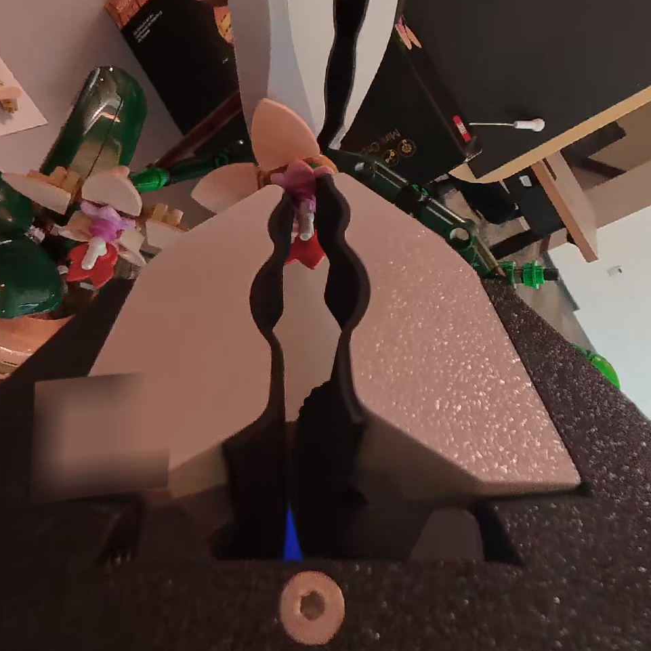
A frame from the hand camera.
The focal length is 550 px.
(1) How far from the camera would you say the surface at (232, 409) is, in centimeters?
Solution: roughly 7.4 cm
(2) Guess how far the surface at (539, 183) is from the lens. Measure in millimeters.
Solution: roughly 1706 mm
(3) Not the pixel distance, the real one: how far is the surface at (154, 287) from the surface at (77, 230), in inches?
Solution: roughly 2.9 in
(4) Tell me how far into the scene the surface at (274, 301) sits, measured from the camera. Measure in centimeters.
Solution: roughly 10.3 cm
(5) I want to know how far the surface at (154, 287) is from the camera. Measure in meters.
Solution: roughly 0.091 m
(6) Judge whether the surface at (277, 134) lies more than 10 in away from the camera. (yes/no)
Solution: no
